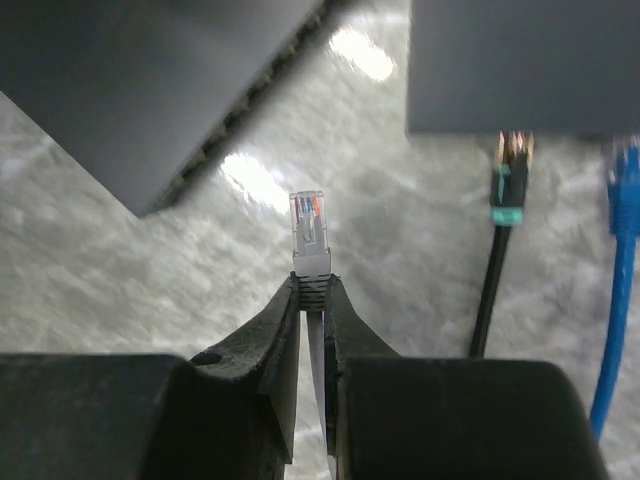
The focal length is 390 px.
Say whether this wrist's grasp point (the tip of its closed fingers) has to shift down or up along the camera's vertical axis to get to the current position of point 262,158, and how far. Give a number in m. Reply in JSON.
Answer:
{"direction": "up", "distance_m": 0.055}

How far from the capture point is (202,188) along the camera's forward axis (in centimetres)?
18.6

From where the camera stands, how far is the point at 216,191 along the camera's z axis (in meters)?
0.185

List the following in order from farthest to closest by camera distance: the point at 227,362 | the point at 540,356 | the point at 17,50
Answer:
1. the point at 540,356
2. the point at 17,50
3. the point at 227,362

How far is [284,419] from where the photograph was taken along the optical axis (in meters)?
0.073

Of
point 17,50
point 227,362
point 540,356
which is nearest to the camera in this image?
point 227,362

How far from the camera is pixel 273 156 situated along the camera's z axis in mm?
178

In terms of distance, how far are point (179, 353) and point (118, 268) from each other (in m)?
0.055

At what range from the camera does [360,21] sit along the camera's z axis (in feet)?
0.521

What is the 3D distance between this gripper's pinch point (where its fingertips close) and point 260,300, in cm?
5.7

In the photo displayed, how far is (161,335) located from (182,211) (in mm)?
71

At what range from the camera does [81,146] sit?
0.161 metres

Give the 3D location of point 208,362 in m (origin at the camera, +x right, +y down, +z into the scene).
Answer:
(-0.021, 0.022, 0.070)

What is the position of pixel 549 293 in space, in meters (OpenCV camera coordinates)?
(0.102, 0.025, 0.179)

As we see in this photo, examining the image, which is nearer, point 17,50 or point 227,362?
point 227,362

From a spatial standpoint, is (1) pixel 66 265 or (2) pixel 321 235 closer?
(2) pixel 321 235

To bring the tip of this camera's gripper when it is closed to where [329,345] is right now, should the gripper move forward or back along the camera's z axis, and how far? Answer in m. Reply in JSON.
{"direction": "back", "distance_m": 0.064}

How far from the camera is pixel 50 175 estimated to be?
0.194 meters

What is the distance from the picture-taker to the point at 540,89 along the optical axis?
135mm

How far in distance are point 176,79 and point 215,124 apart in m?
0.022

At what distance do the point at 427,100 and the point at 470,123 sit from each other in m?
0.018

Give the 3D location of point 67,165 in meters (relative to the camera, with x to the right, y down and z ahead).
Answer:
(-0.128, -0.036, 0.191)

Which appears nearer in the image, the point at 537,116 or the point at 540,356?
the point at 537,116

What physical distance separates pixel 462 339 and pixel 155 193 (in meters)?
0.155

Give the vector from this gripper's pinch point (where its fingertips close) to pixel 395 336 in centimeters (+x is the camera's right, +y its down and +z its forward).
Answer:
(3.9, 3.0, 4.4)

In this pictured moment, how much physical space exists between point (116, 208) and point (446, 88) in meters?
0.162

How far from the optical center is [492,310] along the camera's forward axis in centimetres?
17.4
